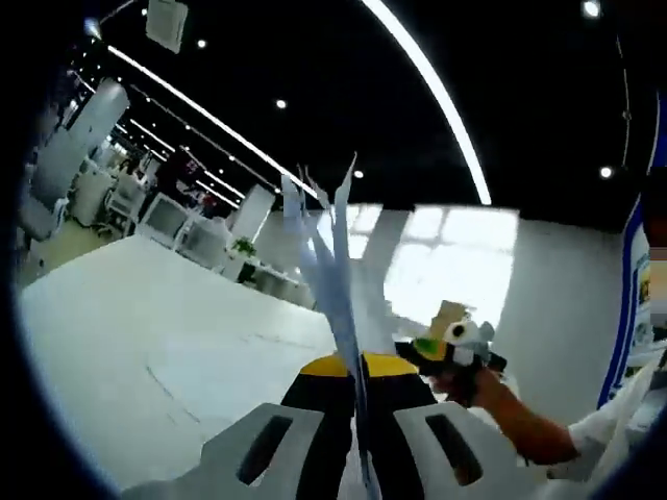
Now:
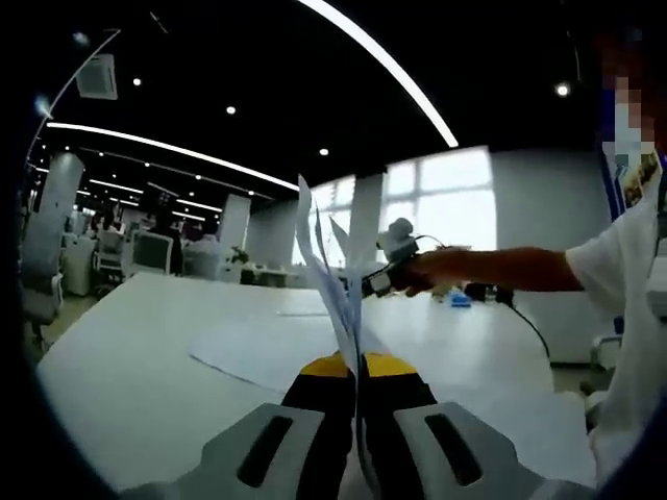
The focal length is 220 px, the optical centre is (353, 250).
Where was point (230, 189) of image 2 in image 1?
[259, 180]
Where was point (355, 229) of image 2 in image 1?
[368, 259]
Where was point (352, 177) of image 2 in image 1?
[379, 206]
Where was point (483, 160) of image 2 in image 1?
[511, 224]
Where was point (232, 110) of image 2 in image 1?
[283, 105]
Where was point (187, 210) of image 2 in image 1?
[211, 185]
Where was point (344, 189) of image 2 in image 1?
[368, 215]
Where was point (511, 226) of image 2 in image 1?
[522, 297]
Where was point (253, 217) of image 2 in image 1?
[272, 214]
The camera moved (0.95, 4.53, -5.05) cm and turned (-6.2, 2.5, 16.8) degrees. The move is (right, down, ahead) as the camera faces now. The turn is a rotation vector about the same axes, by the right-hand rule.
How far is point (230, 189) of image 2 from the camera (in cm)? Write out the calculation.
Match in image 1: (259, 180)
Lens distortion: too large to triangulate
Estimated depth ≈ 517.3 cm
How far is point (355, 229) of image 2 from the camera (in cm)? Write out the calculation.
Match in image 1: (368, 259)
Lens distortion: small
Corrected for the turn = (368, 259) rotated by (6.2, -2.5, -16.8) degrees = (357, 232)
Parallax in y = 232 - 229 = 3 px, too small to triangulate
Estimated depth ≈ 366.1 cm
